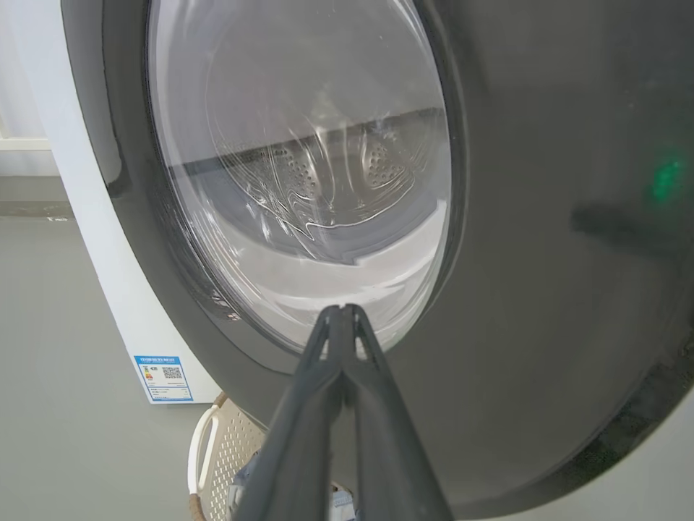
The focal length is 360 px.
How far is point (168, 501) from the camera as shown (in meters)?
0.487

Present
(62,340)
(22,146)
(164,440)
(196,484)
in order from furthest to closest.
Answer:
(22,146) > (62,340) > (164,440) > (196,484)

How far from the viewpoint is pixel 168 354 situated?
1.736ft

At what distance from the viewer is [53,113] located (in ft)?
1.138

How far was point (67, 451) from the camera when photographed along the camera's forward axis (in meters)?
0.536

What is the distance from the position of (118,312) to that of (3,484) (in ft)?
0.985

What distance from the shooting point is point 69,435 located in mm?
557

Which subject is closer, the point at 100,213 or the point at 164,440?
the point at 100,213

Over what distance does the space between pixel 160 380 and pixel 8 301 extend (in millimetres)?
561

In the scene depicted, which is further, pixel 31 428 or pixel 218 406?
pixel 31 428

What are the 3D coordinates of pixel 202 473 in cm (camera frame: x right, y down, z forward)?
(-16.1, 23.7, 40.2)

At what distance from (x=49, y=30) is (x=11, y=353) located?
0.664 m

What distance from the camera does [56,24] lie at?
0.305 meters

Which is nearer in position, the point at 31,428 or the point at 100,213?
the point at 100,213

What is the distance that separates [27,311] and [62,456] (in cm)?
42.9

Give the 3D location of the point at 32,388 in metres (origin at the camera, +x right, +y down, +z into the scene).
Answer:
(-0.551, 0.226, 0.623)

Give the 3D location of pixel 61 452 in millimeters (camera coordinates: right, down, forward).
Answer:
(-428, 289, 534)

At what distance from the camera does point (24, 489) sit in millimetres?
485

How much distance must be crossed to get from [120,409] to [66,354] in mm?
200

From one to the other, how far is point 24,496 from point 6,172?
1.316m

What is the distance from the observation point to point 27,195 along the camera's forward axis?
118.1cm

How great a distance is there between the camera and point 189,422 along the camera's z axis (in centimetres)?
58.6

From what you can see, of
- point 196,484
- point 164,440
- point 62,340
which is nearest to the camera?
point 196,484
